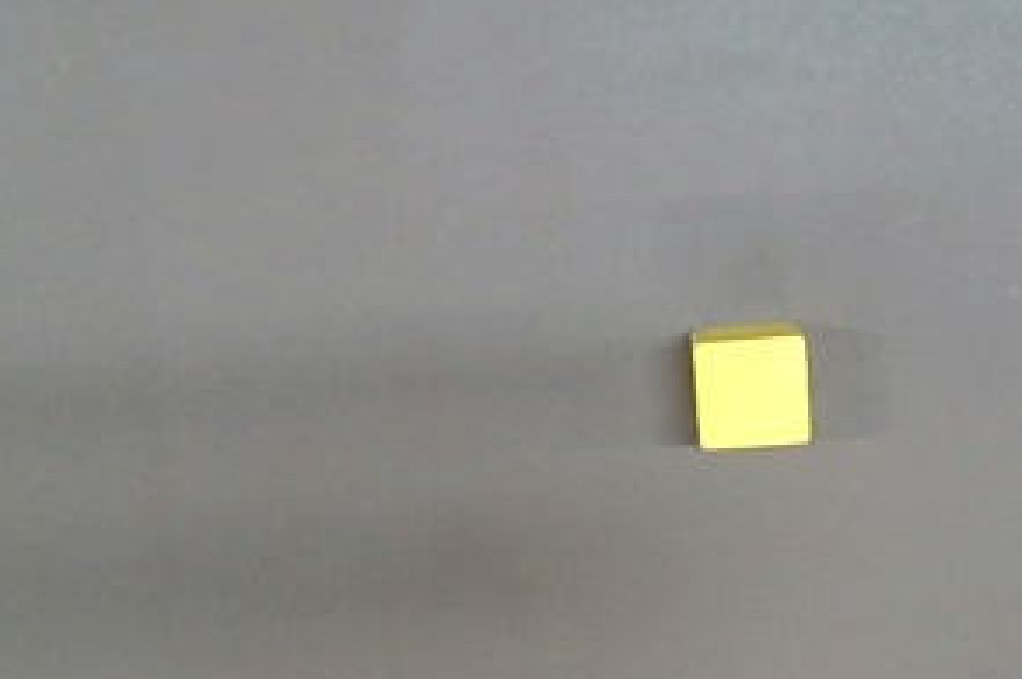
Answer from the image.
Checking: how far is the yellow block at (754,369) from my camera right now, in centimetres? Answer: 60.1 centimeters
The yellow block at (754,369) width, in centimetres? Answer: 5.0 centimeters
